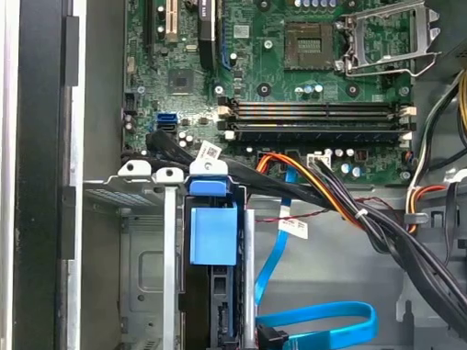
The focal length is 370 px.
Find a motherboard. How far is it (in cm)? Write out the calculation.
Pixel: (243, 75)
Edge pixels: (125, 92), (410, 92)
Size in pixels = 410 − 125 = 285 px
True size ≈ 24.0 cm
Distance from the camera = focal length × true size / size in pixels = 370 × 24.0 / 285 = 31.2 cm
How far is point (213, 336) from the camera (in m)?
0.170
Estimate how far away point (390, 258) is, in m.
0.320
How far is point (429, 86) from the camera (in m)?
0.315
